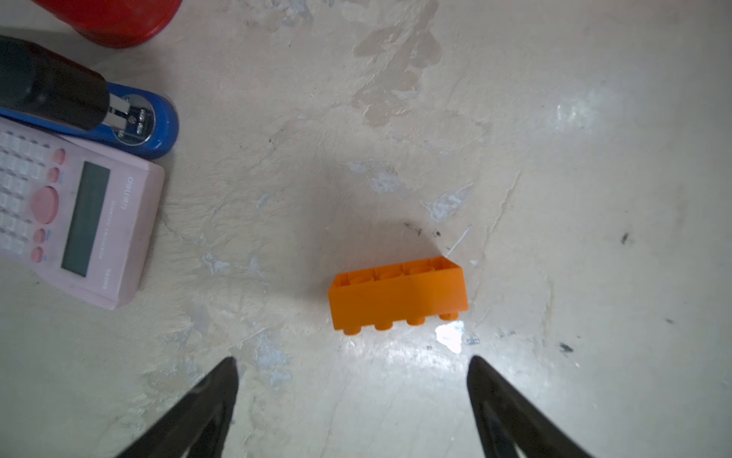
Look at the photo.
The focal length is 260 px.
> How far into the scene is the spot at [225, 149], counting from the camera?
0.155 meters.
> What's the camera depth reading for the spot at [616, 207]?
0.140 meters.
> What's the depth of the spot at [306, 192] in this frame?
0.152 meters.
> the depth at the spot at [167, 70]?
0.156 meters.
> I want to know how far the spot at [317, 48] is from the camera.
0.150 meters.
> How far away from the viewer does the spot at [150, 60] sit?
0.157 meters.
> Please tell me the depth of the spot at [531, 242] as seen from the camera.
0.143 meters.
